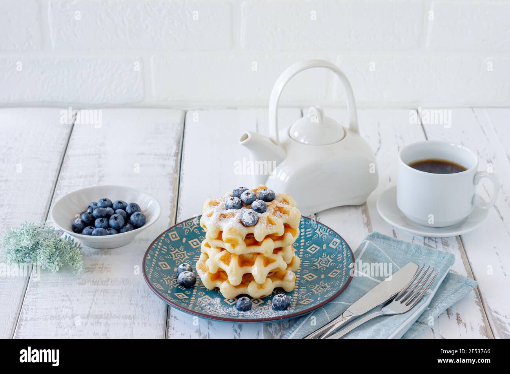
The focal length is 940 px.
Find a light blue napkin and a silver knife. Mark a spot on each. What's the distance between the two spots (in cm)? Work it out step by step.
Light blue napkin: at (363, 284), depth ≈ 97.3 cm
Silver knife: at (370, 300), depth ≈ 94.1 cm
Gap in the image plane ≈ 1.3 cm
Depth gap = 97.3 - 94.1 = 3.2 cm
Distance = √(gap in the image plane² + depth gap²) = √(1.3² + 3.2²) = 3.5 cm
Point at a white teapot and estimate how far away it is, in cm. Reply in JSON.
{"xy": [314, 152], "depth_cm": 109.2}
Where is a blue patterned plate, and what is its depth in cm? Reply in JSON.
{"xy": [213, 305], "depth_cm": 94.6}
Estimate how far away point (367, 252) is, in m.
1.028
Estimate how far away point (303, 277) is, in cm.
99.0
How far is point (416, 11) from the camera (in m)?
1.383
